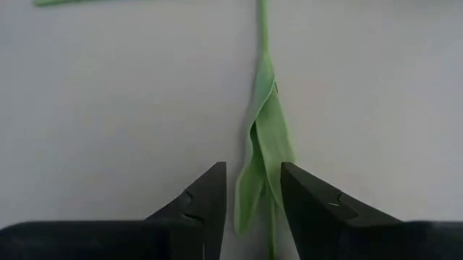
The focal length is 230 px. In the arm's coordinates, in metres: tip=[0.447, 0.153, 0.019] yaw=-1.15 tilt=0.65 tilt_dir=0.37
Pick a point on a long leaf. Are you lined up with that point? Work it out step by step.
Long leaf: at (262, 156)
Going straight down, the gripper lands at: (251, 174)
Offset right in the picture ≈ 0.006 m
Offset up in the picture ≈ 0.011 m
Picture right, in the arm's axes = (cos(yaw), sin(yaw)) = (cos(-1.15), sin(-1.15)) = (0.408, -0.913)
Picture up, in the arm's axes = (-sin(yaw), cos(yaw)) = (0.913, 0.408)
Move = offset right * picture right + offset up * picture up = 0.006 * (0.408, -0.913) + 0.011 * (0.913, 0.408) = (0.012, -0.001) m
Target = tip + move = (0.447, 0.153) + (0.012, -0.001) = (0.459, 0.152) m
Length of the move = sqrt(0.012^2 + (-0.001)^2) = 0.012 m
Lined up (within 0.02 m)? 0.012 < 0.02, so yes
